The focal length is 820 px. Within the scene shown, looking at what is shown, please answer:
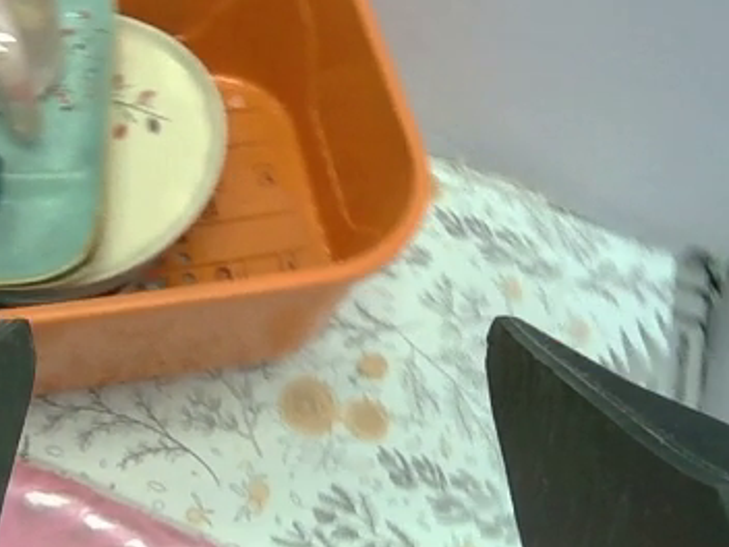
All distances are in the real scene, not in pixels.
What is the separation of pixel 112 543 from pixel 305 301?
171mm

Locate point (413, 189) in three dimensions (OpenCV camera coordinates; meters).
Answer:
(0.025, -0.045, 0.438)

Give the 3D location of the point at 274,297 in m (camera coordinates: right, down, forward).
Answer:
(-0.045, 0.011, 0.400)

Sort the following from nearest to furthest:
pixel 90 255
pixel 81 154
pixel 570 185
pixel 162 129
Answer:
1. pixel 90 255
2. pixel 81 154
3. pixel 162 129
4. pixel 570 185

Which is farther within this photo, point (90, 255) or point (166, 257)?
point (166, 257)

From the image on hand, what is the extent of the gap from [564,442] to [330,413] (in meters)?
0.440

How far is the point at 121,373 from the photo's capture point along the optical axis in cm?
47.9

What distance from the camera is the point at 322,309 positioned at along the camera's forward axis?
459 mm

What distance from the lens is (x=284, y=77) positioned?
0.603 meters

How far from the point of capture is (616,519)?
0.327 feet

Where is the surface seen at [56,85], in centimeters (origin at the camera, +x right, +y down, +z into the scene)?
(-17.8, -10.9, 45.1)

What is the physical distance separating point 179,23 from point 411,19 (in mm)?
168

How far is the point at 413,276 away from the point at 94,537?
0.293 meters

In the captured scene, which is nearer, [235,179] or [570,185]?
[235,179]

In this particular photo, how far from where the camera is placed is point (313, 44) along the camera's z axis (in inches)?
22.11

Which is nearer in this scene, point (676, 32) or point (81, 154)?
point (81, 154)

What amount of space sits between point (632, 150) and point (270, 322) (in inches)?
13.23

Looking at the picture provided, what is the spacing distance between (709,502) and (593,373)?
0.037 meters

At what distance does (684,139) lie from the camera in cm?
61.3

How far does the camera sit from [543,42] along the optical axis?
57.6 centimetres

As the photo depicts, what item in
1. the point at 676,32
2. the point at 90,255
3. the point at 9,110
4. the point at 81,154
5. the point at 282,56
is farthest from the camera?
the point at 282,56

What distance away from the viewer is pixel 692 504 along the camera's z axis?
8.3 cm

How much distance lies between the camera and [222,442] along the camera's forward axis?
518mm
